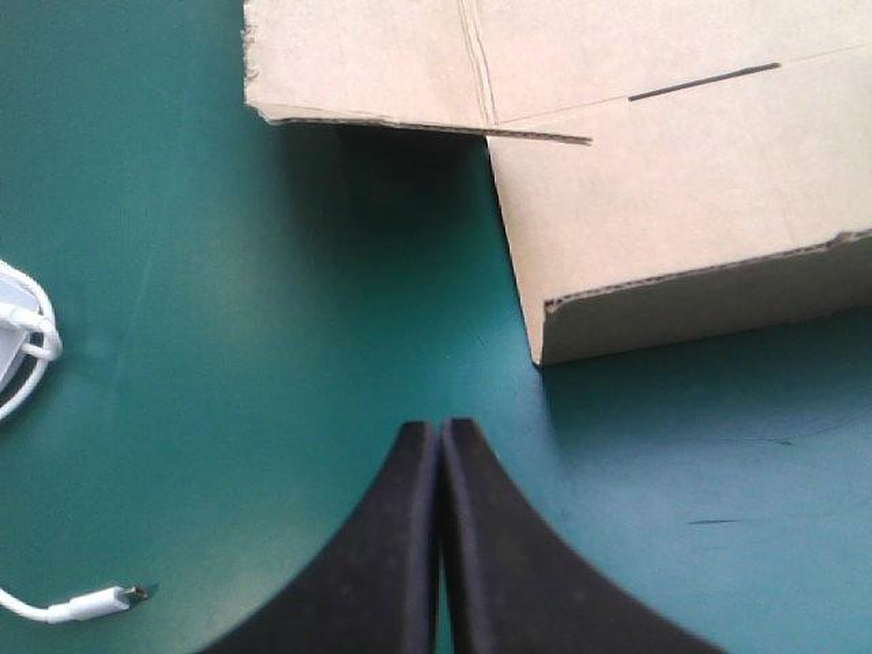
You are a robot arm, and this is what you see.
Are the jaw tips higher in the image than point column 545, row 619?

Yes.

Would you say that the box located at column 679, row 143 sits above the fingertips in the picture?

Yes.

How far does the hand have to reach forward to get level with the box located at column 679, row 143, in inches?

6.5in.

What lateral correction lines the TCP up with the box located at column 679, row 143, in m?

Right: 0.096m.

